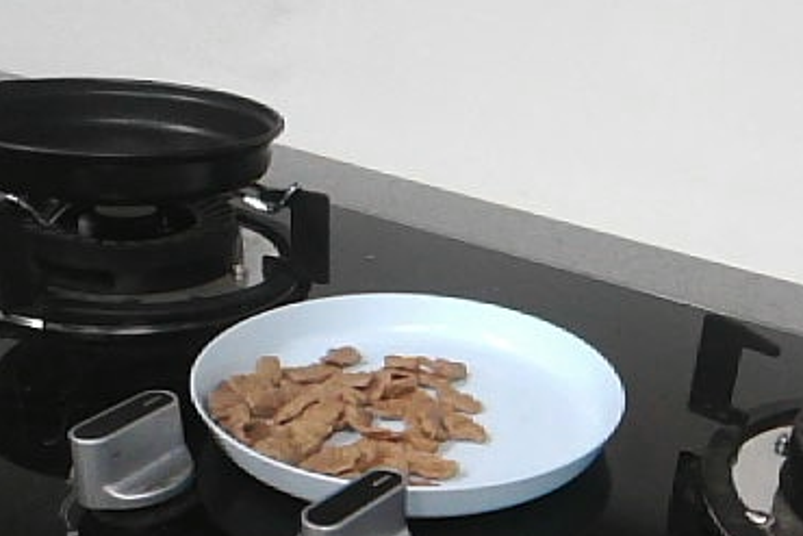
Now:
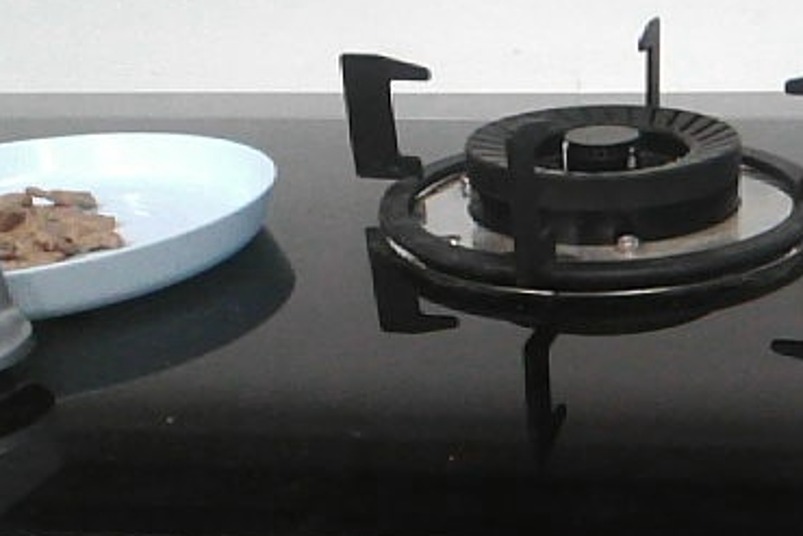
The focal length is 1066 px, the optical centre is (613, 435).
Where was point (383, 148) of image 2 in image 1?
[717, 395]
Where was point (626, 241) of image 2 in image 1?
out of view
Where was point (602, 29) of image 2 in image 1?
out of view
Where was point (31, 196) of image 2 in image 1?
[420, 363]
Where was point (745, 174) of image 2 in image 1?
out of view
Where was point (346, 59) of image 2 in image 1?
[711, 321]
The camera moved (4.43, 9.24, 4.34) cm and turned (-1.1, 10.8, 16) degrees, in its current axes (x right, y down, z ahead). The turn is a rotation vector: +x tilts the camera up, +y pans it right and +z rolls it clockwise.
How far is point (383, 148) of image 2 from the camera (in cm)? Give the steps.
Match in image 1: (717, 395)
Lens distortion: small
Without the rotation = (717, 395) rotated by (1.1, -10.8, -16) degrees = (500, 375)
Disparity in y = 375 - 148 = 227 px
Pixels from centre = 375 - 435 = -60 px
Depth = (focal length * move down - pixels from centre * move ahead) / disparity = (1066 * 9.24 - (-60) * 4.34) / 227 = (9849.84 - (-260.4)) / 227 = 10110.24 / 227 = 44.5 cm
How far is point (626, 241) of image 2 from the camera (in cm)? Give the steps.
Match in image 1: out of view, so can't triangulate
Depth ~ 38.1 cm
